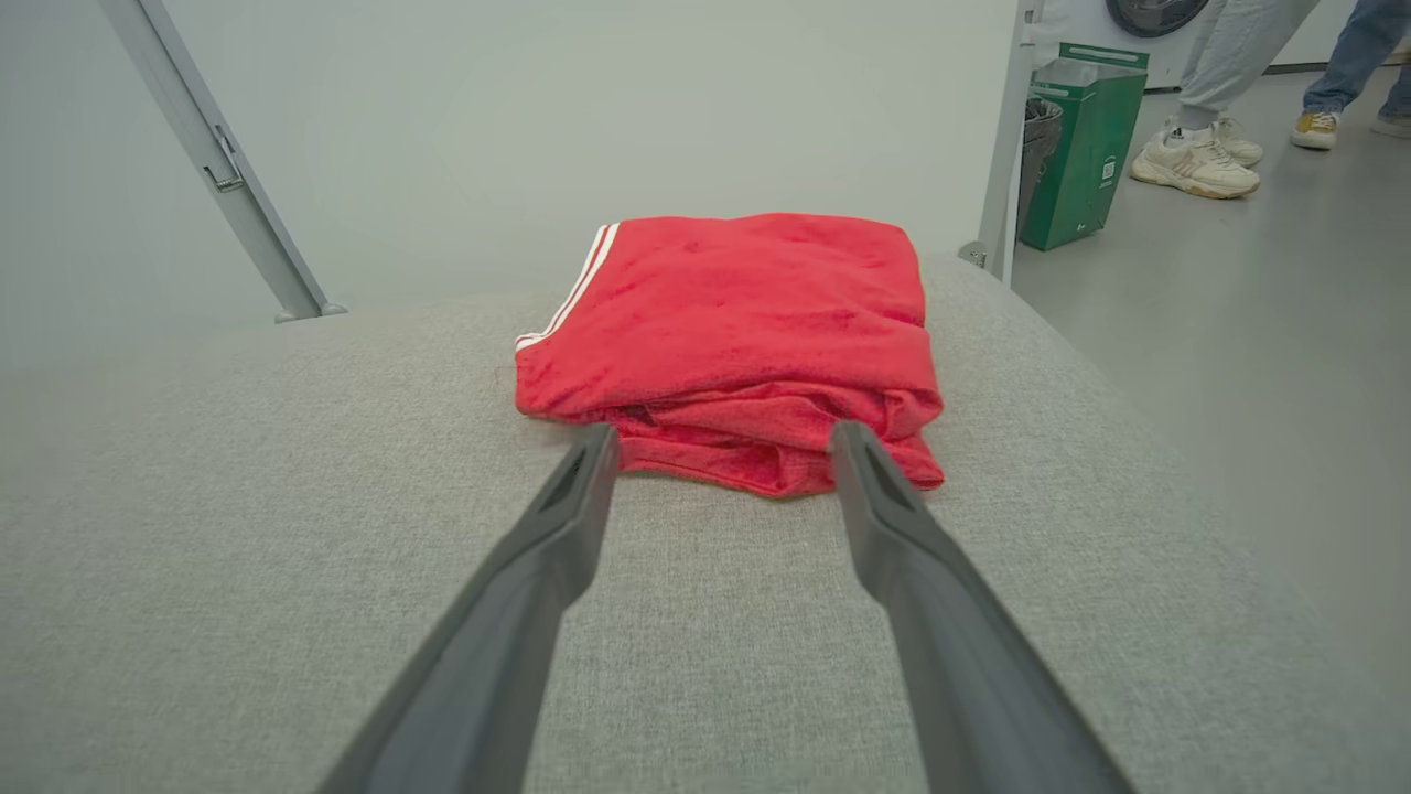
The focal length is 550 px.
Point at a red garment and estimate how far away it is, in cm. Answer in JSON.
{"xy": [732, 338], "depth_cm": 23.7}
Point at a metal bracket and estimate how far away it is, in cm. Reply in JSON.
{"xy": [233, 183], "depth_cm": 68.2}
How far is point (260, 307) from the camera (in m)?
0.783
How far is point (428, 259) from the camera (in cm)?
74.0
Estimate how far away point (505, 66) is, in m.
0.593
